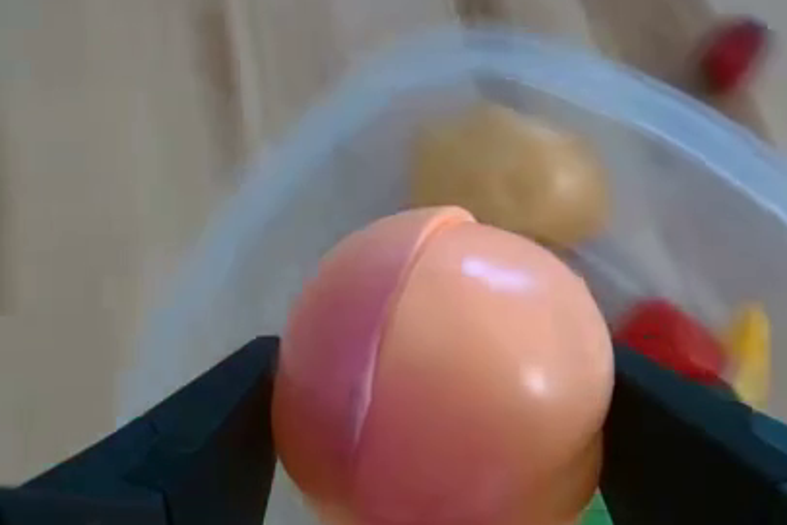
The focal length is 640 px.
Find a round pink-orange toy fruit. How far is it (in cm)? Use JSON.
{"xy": [444, 388], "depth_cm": 7.9}
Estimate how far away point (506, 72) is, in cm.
17.7
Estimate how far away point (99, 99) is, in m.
0.245
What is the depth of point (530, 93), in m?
0.177
